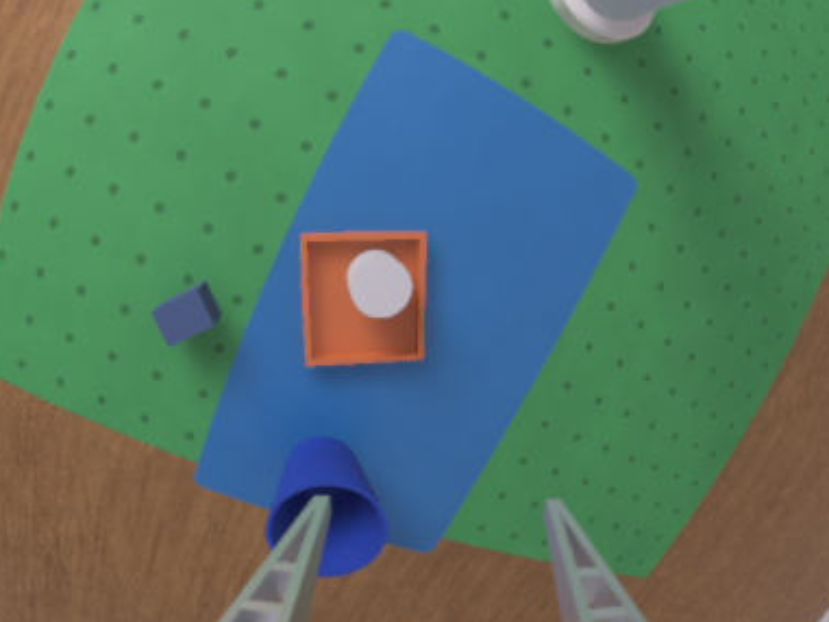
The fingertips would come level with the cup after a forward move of 21.4 cm.
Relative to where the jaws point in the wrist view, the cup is 20.1 cm down.
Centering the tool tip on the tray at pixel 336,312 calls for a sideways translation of 7.5 cm to the left.
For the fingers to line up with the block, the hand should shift 16.7 cm to the left.
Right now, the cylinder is 23.2 cm from the gripper tips.
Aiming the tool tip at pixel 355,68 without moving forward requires 5.8 cm to the left and 11.9 cm up.
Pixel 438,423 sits 30.5 cm from the gripper's fingertips.
